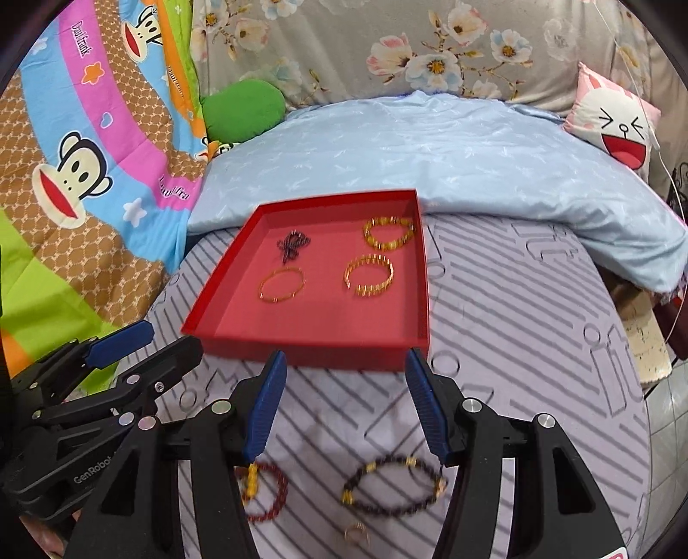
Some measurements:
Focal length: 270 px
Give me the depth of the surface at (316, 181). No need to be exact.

438 millimeters

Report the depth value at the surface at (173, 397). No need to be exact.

240 millimeters

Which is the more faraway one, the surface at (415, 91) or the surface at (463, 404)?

the surface at (415, 91)

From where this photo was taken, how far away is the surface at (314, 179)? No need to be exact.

442 millimeters

